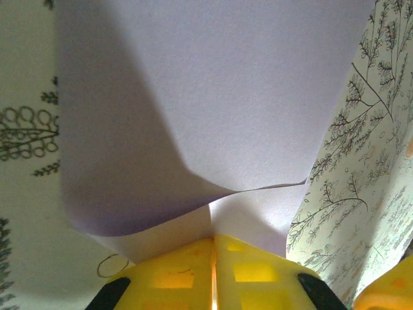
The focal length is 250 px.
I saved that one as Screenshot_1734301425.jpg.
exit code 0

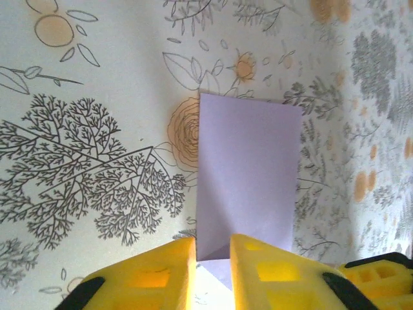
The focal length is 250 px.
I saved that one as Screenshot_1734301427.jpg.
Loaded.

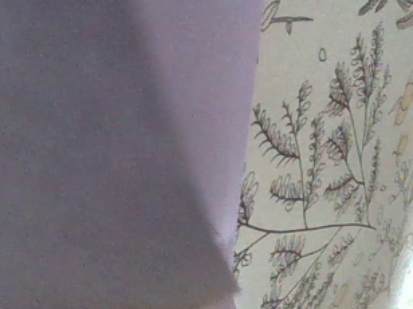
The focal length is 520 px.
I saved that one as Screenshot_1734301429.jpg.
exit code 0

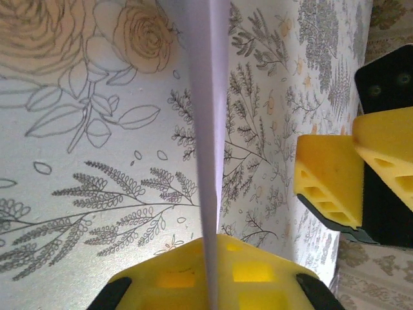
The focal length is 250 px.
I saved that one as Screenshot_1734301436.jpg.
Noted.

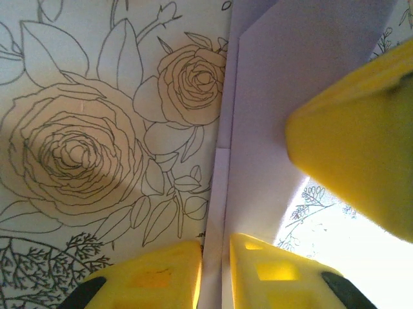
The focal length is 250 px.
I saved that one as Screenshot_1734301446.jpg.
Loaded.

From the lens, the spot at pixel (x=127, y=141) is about 77 mm away.
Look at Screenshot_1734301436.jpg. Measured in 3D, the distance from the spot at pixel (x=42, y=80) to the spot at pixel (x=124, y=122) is 30 mm.
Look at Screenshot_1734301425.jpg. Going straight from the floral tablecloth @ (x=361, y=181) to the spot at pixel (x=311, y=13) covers 132 mm.
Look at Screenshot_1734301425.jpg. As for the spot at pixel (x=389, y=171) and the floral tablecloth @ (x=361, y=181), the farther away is the spot at pixel (x=389, y=171).
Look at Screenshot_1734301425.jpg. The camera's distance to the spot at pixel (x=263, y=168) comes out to 95 mm.
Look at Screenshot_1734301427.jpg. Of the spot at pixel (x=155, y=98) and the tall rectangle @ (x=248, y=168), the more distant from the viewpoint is the tall rectangle @ (x=248, y=168).
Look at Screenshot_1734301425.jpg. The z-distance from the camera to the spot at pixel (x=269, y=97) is 82 mm.
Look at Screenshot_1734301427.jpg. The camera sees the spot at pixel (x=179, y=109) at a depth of 131 mm.
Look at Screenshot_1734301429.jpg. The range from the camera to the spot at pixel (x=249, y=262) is 117 mm.
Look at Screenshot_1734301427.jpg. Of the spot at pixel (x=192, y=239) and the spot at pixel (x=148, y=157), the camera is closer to the spot at pixel (x=192, y=239).
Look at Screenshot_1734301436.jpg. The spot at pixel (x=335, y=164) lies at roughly 141 mm from the camera.
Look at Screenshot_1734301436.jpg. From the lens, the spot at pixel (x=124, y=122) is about 96 mm away.
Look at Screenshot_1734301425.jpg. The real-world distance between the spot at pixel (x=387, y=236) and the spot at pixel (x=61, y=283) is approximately 376 mm.
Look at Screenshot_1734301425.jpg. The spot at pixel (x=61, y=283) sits 62 mm from the camera.
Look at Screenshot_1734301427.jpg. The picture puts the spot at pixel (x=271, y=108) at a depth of 180 mm.
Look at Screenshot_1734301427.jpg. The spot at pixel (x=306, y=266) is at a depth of 67 mm.
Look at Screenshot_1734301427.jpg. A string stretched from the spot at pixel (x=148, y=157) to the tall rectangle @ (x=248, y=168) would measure 74 mm.
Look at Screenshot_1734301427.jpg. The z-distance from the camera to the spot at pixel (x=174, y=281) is 62 mm.
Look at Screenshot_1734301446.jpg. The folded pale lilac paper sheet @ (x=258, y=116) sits 90 mm from the camera.
